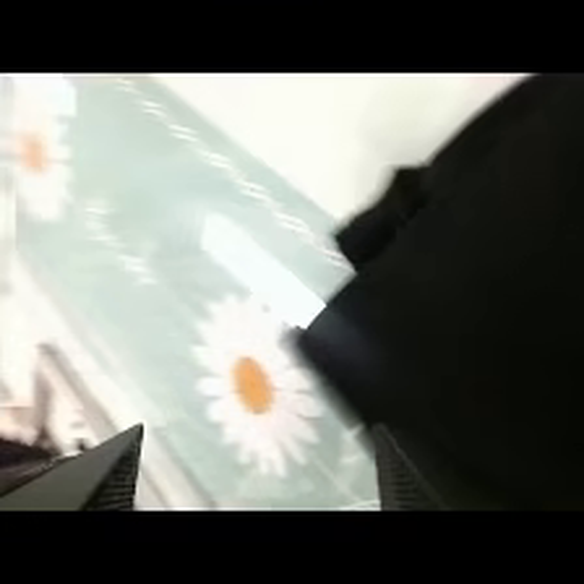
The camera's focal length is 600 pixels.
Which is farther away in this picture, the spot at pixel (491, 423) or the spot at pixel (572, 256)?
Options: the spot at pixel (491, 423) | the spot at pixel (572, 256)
the spot at pixel (491, 423)
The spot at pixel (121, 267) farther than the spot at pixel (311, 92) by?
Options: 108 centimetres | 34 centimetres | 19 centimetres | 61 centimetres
19 centimetres
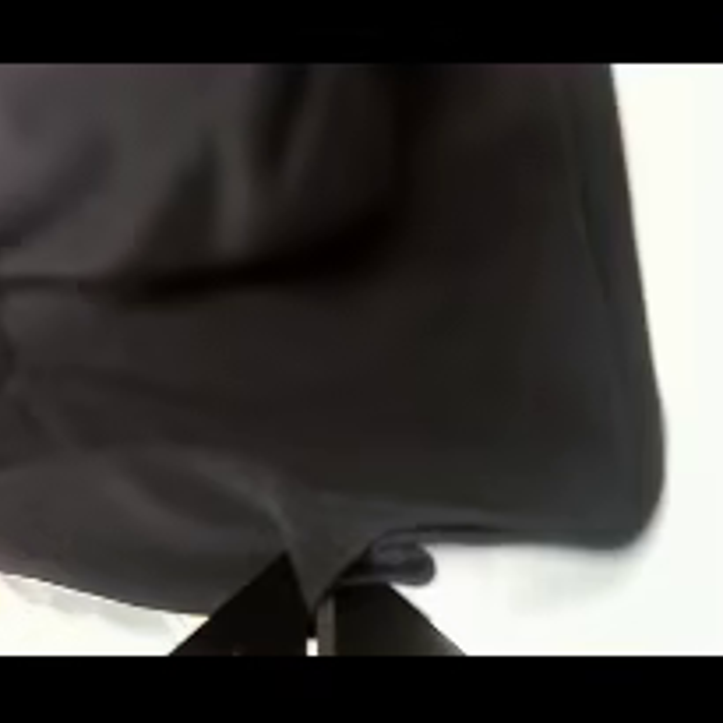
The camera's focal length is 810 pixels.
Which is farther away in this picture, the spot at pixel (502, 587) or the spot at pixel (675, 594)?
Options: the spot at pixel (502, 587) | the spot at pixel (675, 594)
the spot at pixel (502, 587)
